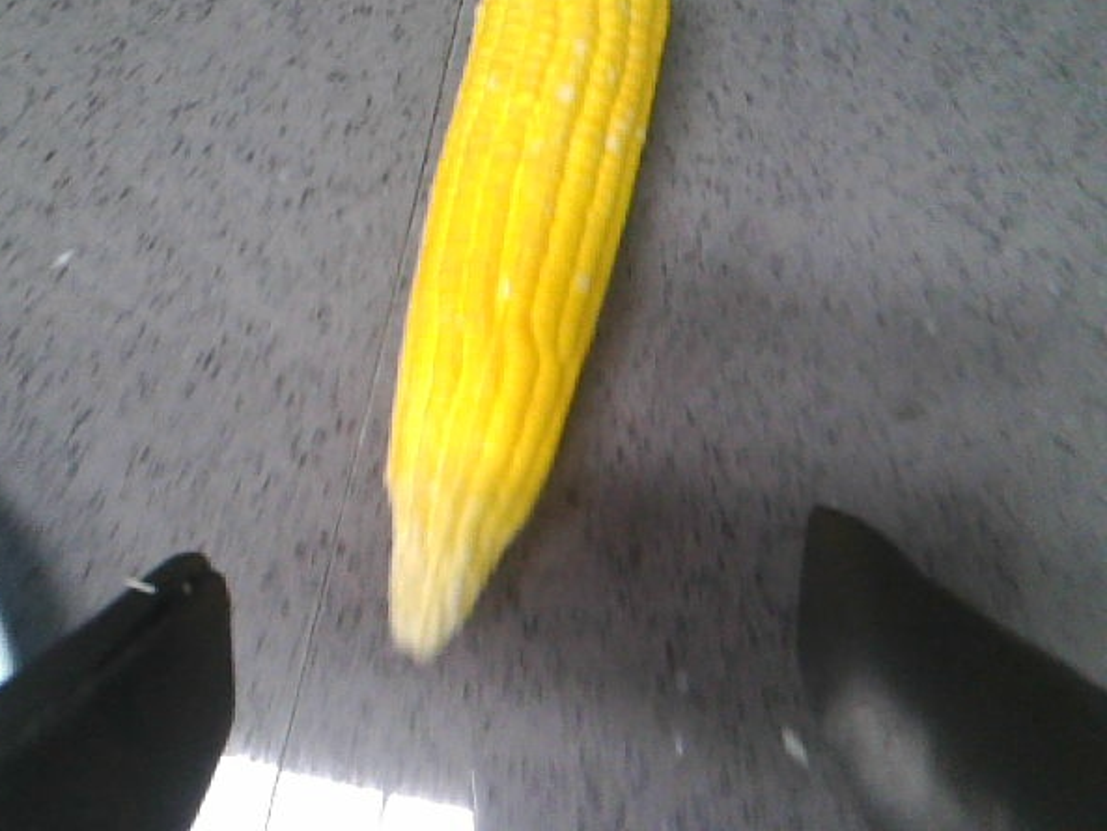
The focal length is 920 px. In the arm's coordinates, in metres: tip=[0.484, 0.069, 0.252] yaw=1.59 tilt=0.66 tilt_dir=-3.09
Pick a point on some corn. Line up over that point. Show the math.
Corn: pixel (544, 139)
Where the gripper would land: (539, 632)
Gap right in the picture ≈ 0.006 m
Gap up in the picture ≈ 0.113 m
Picture right, in the arm's axes = (cos(yaw), sin(yaw)) = (cos(1.59), sin(1.59)) = (-0.019, 1.000)
Picture up, in the arm's axes = (-sin(yaw), cos(yaw)) = (-1.000, -0.019)
Move = gap right * picture right + gap up * picture up = 0.006 * (-0.019, 1.000) + 0.113 * (-1.000, -0.019) = (-0.113, 0.004) m
Target = tip + move = (0.484, 0.069) + (-0.113, 0.004) = (0.371, 0.073) m
Distance to move = sqrt((-0.113)^2 + 0.004^2) = 0.113 m
Lined up before moving (within 0.02 m)? 0.113 >= 0.02, so no
